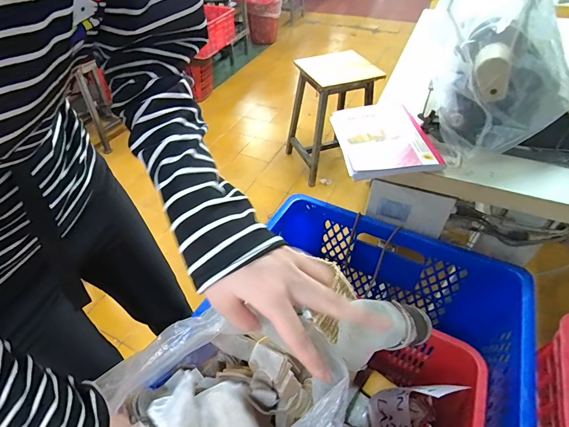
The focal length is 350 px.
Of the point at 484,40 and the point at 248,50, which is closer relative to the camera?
the point at 484,40

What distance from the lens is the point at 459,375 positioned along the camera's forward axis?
0.674 metres

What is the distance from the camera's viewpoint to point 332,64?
5.694 ft

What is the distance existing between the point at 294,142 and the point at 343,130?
1.013 metres

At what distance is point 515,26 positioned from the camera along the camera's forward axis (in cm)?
64.4

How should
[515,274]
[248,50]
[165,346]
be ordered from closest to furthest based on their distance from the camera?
[165,346], [515,274], [248,50]

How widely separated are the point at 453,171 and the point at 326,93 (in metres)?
0.838

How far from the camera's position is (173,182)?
0.267 m

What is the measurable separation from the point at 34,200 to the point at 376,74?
4.523 feet

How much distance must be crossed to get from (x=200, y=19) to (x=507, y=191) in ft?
1.866

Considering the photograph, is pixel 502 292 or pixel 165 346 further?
pixel 502 292

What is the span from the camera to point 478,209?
0.732 metres

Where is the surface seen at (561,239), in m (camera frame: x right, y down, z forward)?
(0.544, 0.053, 0.746)

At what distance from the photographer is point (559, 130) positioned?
629 millimetres

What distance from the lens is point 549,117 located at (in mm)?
618

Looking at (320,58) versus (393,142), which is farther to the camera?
(320,58)

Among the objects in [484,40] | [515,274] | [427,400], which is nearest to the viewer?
[484,40]

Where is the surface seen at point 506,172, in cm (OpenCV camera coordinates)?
(38.9, -7.3, 65.9)

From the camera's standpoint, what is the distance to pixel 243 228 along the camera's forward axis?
26.9 cm

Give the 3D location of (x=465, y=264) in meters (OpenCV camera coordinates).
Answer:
(0.340, 0.098, 0.697)

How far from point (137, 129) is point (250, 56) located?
8.591ft

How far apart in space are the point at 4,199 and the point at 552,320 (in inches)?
63.65

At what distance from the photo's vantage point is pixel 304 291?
26.3 centimetres
